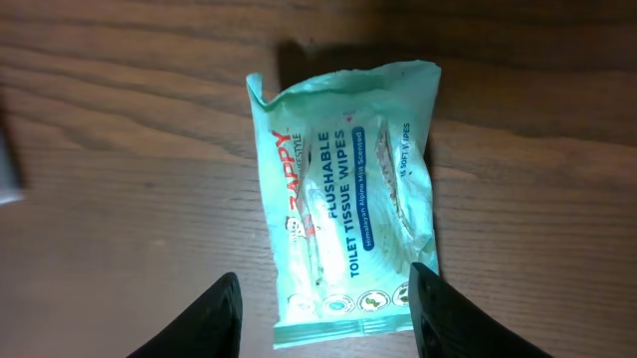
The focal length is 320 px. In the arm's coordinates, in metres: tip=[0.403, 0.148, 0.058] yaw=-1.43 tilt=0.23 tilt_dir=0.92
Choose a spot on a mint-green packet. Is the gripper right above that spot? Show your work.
Mint-green packet: at (341, 128)
Spot straight below the gripper: (328, 247)
Error right in the picture ≈ 0.003 m
Error up in the picture ≈ 0.045 m
Picture right, in the arm's axes = (cos(yaw), sin(yaw)) = (cos(-1.43), sin(-1.43)) = (0.140, -0.990)
Picture up, in the arm's axes = (-sin(yaw), cos(yaw)) = (0.990, 0.140)
Move = error right × picture right + error up × picture up = 0.003 × (0.140, -0.990) + 0.045 × (0.990, 0.140) = (0.045, 0.003) m
New position = tip + move = (0.403, 0.148) + (0.045, 0.003) = (0.448, 0.151) m
Distance to move = √(0.045² + 0.003²) = 0.045 m
Lined up (within 0.02 m)? 0.045 ≥ 0.02, so no
